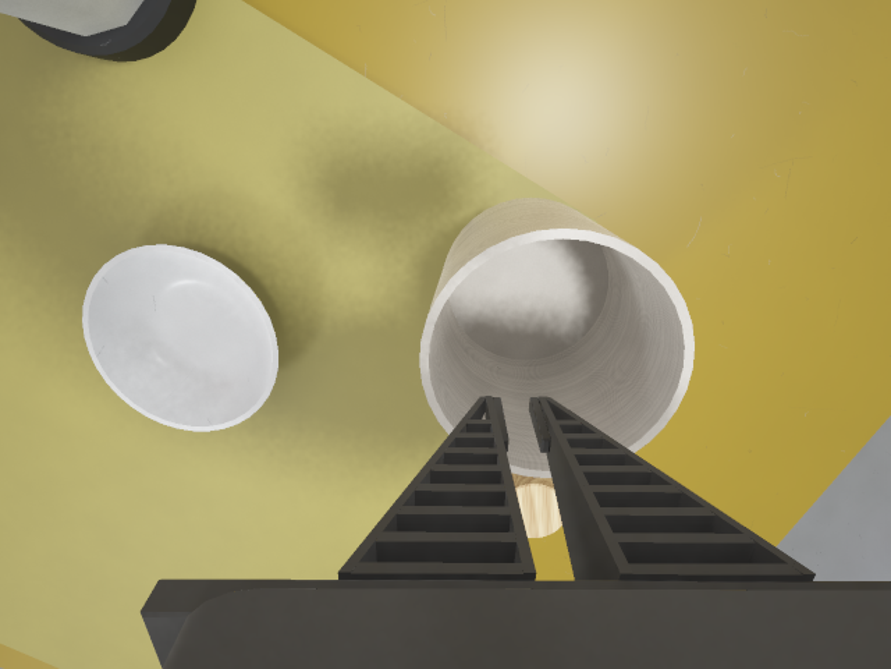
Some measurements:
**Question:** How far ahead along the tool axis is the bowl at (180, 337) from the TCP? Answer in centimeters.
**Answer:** Approximately 13.5 cm.

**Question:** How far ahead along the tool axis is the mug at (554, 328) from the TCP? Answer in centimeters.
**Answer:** Approximately 12.1 cm.

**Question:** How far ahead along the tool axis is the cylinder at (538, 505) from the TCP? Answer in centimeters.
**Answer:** Approximately 9.4 cm.

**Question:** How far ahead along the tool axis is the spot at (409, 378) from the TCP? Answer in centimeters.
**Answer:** Approximately 12.7 cm.

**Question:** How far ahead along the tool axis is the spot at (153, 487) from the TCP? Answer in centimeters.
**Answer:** Approximately 13.2 cm.

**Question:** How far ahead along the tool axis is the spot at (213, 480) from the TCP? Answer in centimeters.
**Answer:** Approximately 13.0 cm.

